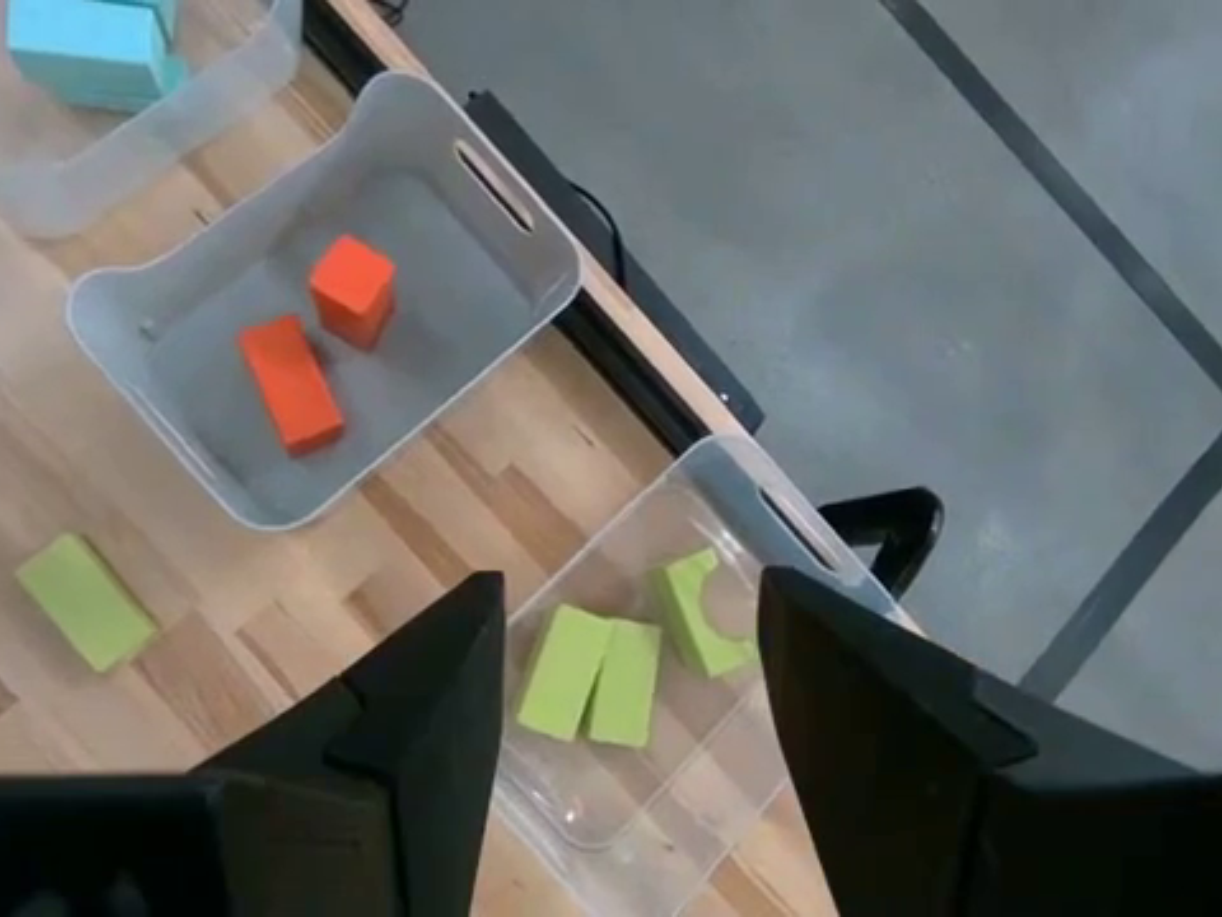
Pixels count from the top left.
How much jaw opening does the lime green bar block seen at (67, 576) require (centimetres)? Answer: ~3.3 centimetres
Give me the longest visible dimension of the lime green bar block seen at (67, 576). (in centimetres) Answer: ~6.5 centimetres
